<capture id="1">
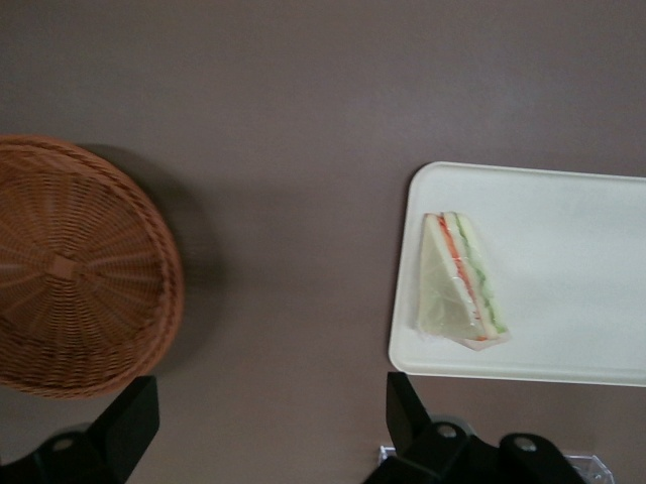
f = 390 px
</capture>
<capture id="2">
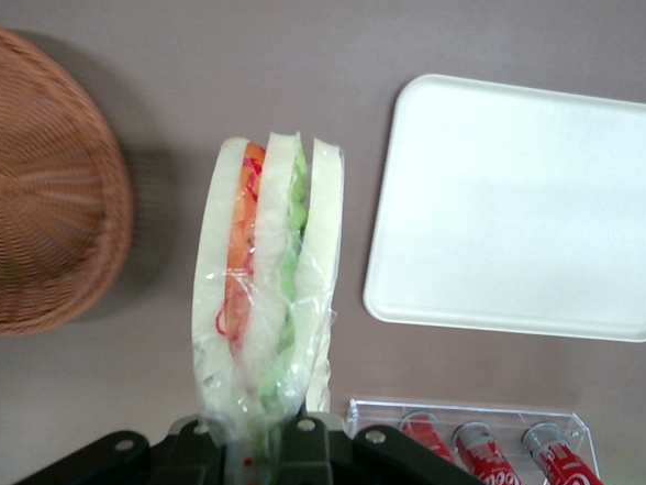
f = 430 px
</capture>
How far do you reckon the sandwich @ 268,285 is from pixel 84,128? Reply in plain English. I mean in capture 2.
~36.1 cm

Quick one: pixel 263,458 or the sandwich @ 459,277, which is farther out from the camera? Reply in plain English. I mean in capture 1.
Farther: pixel 263,458

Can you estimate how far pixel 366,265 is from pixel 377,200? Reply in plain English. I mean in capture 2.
About 7.4 cm, straight-line.

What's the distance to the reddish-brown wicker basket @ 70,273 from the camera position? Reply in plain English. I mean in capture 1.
Roughly 44.7 cm from the viewpoint.

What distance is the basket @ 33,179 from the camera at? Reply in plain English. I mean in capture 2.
I'd estimate 41.2 cm.

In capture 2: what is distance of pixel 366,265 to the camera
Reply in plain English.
47.7 cm, roughly.

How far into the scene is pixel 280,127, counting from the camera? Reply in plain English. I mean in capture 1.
It's about 42.7 cm away.

